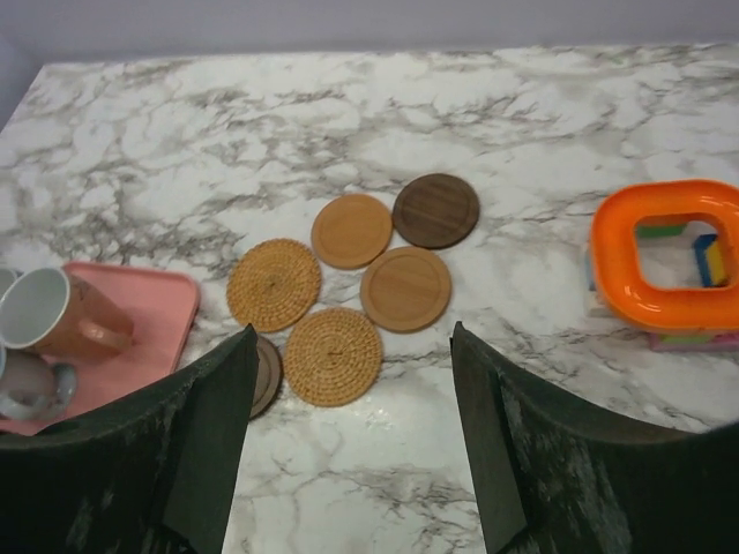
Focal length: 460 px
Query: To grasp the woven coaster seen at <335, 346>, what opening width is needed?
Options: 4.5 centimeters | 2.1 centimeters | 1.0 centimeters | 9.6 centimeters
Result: 9.6 centimeters
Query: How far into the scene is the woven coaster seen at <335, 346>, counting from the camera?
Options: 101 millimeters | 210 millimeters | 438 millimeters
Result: 438 millimeters
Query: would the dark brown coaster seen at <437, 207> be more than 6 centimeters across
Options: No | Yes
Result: Yes
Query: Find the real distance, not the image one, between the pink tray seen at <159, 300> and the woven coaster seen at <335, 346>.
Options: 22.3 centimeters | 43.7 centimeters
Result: 22.3 centimeters
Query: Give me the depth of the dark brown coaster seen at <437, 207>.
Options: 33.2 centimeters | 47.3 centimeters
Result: 47.3 centimeters
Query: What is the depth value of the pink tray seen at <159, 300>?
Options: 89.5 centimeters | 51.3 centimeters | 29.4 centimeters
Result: 51.3 centimeters
